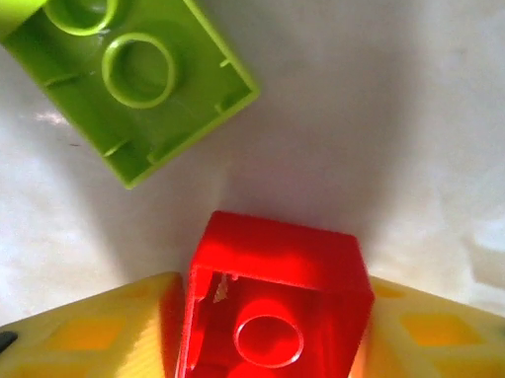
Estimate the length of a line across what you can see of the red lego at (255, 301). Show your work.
Real size ≈ 3.2 cm
Edges: (189, 293), (368, 315)
Size in the image = √((368 − 189)² + (315 − 293)²) = 180 px
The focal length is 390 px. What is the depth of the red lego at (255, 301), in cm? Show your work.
Distance = focal length × real size / size in the image = 390 × 3.2 / 180 = 6.9 cm
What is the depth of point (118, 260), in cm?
9.4
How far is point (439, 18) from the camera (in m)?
0.072
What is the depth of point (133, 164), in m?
0.076
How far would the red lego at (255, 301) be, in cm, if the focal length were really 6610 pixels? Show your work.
Distance = focal length × real size / size in the image = 6610 × 3.2 / 180 = 117.5 cm
